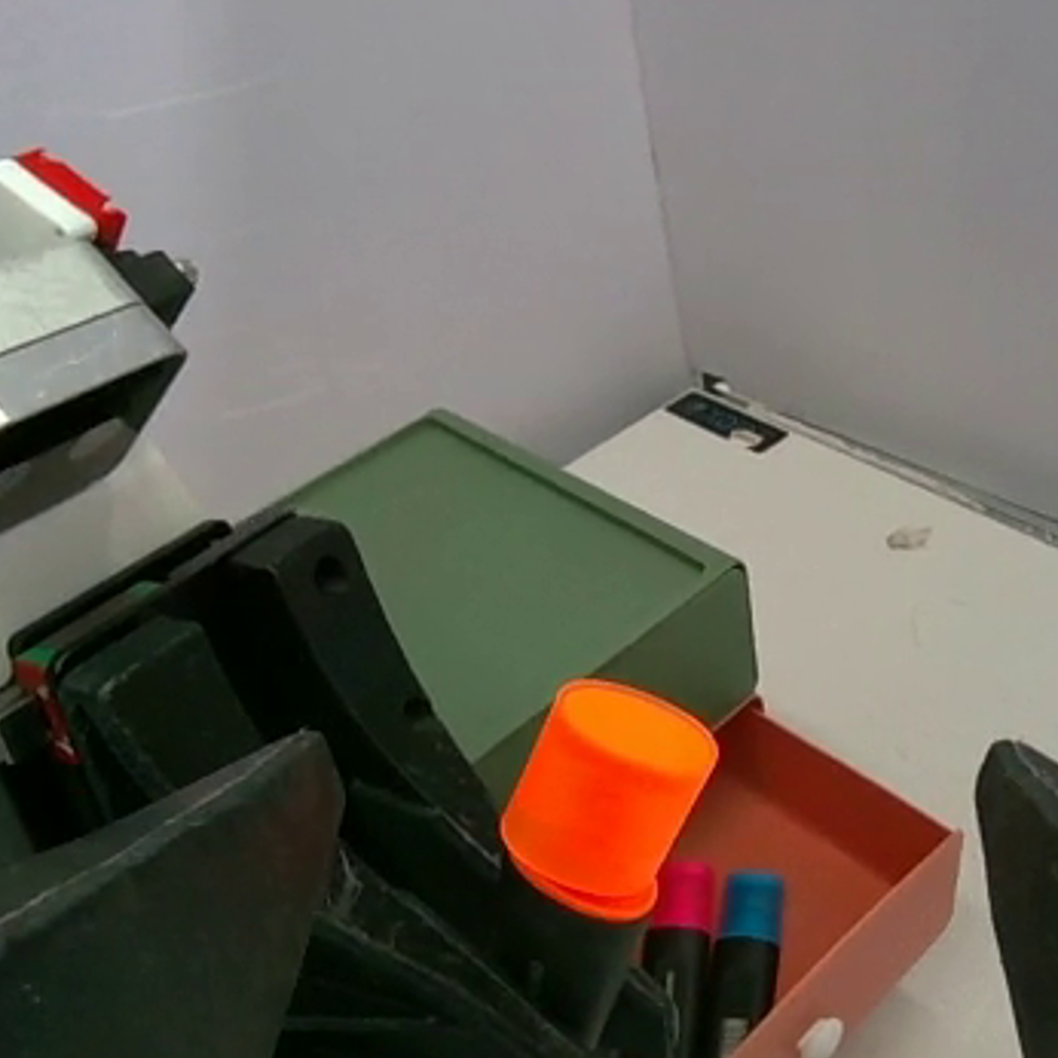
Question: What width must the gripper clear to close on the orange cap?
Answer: 2.6 centimetres

